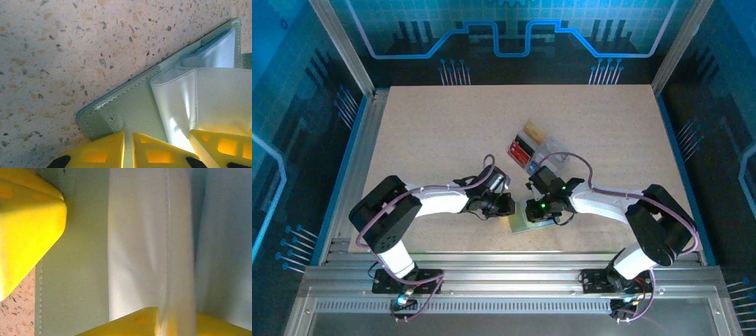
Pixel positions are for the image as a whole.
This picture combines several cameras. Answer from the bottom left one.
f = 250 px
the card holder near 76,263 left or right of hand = Left
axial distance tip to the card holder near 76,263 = 3 cm
